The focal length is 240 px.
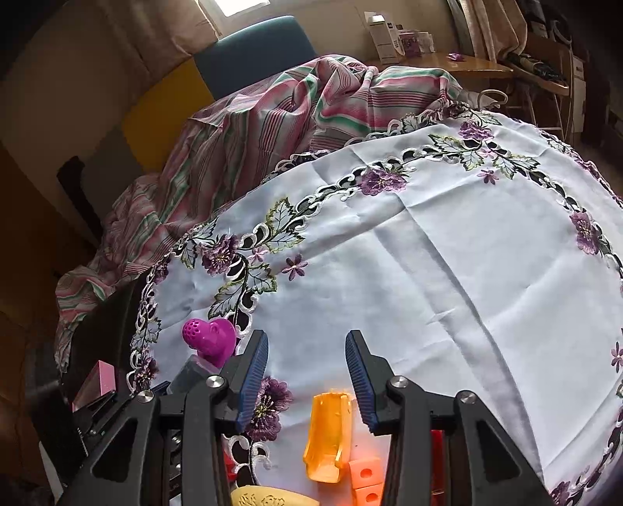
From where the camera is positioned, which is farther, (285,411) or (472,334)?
(285,411)

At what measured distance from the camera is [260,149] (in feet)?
1.336

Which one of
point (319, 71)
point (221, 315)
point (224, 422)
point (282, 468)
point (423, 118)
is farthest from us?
point (319, 71)

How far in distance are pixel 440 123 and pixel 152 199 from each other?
754mm

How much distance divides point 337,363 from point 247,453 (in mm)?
117

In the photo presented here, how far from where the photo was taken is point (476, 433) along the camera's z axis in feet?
0.150

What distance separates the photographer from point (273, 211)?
1.043ft

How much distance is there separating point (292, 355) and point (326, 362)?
32 mm

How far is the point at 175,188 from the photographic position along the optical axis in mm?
541

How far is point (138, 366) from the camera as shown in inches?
10.35

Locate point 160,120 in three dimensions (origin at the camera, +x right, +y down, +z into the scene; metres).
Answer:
(-0.522, -0.543, 0.609)

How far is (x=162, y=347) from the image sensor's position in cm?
26.5

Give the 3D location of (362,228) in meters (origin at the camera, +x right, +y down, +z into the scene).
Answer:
(0.061, -0.047, 0.249)

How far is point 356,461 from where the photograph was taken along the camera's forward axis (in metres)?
0.120

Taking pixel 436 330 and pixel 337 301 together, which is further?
pixel 337 301

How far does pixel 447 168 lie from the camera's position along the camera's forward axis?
0.820 feet

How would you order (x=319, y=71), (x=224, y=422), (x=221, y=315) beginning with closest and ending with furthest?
(x=224, y=422) → (x=221, y=315) → (x=319, y=71)

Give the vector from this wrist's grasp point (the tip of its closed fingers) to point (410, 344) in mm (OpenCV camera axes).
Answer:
(81, 20, 41)

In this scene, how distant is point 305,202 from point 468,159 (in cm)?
24.0

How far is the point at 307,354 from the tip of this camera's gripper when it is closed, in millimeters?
78

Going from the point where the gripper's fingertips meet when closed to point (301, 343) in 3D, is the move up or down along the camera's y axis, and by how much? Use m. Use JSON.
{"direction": "down", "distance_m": 0.027}

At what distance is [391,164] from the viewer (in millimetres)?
288

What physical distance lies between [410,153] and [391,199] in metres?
0.102

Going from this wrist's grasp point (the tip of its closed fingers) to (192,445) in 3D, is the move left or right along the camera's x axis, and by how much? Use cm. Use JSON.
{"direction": "left", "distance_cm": 3.1}

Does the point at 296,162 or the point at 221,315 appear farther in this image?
the point at 296,162

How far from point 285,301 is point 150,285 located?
0.916ft

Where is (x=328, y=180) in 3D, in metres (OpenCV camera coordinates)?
(0.031, -0.128, 0.317)
